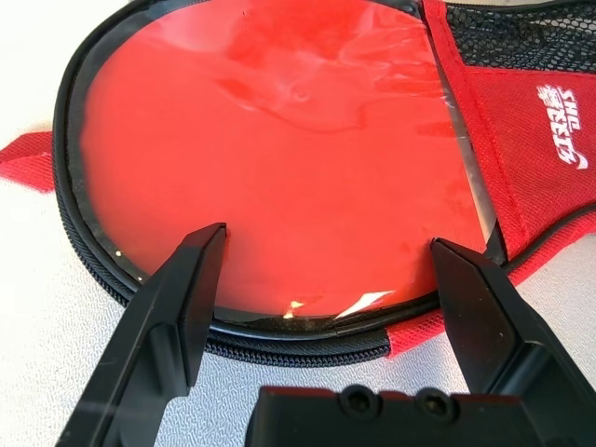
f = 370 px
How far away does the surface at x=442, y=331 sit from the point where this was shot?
121 millimeters or so.

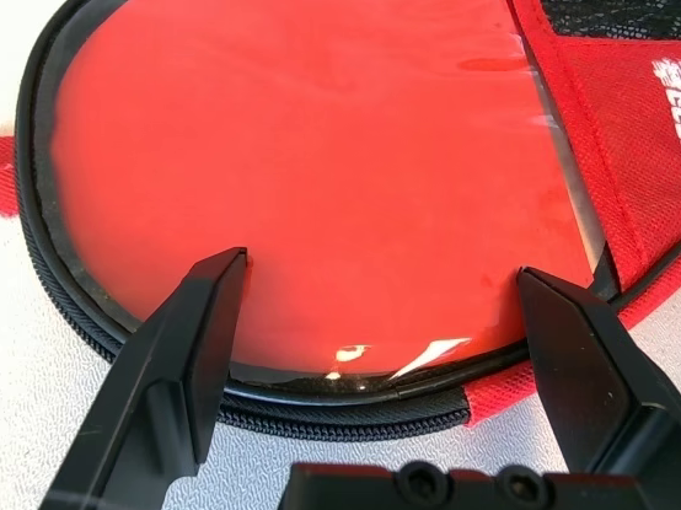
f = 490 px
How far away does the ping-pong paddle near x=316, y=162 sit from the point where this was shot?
146 millimeters or so.

